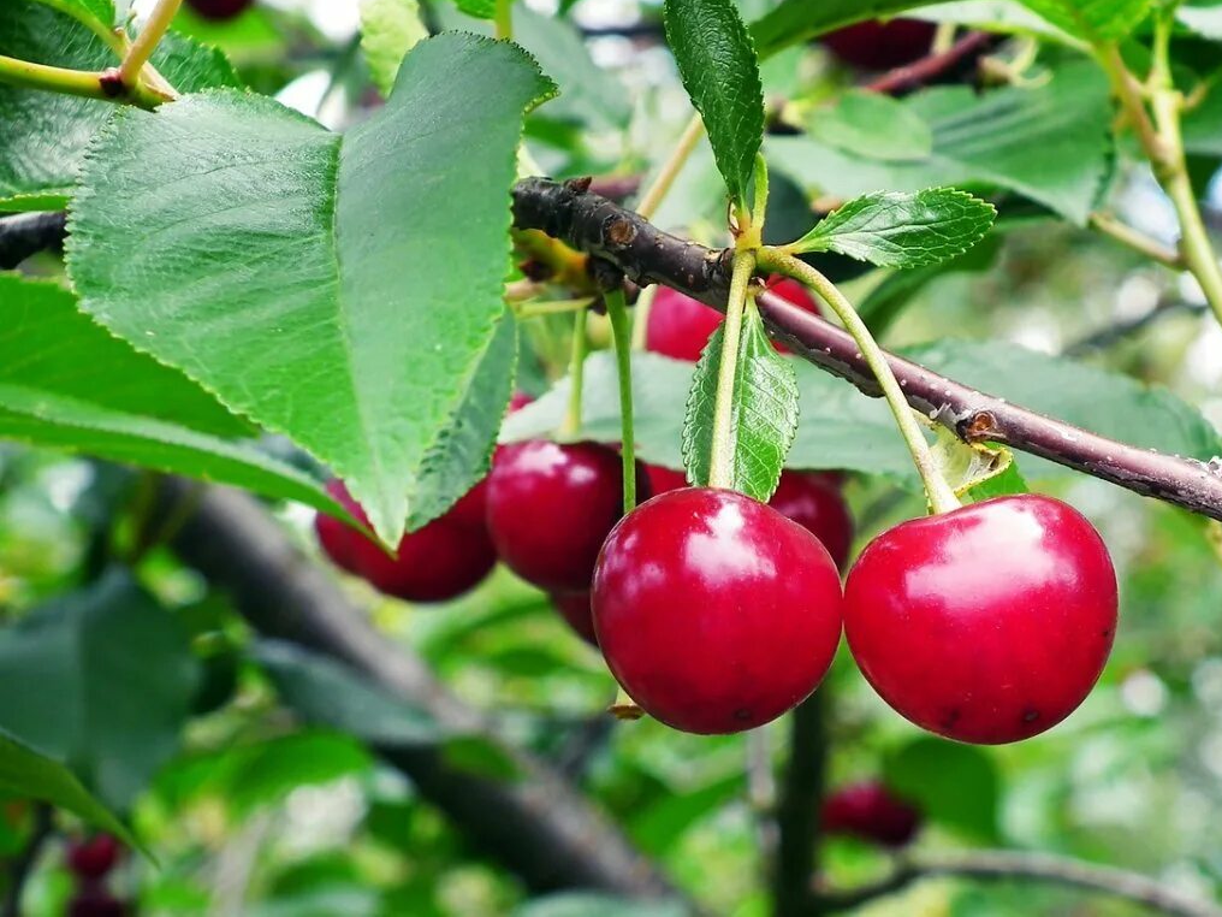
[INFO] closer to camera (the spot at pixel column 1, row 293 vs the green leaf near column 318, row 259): The green leaf near column 318, row 259.
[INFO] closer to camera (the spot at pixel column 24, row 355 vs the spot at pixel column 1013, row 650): The spot at pixel column 1013, row 650.
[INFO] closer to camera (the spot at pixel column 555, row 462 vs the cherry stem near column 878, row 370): The cherry stem near column 878, row 370.
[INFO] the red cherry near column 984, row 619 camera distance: 16 cm.
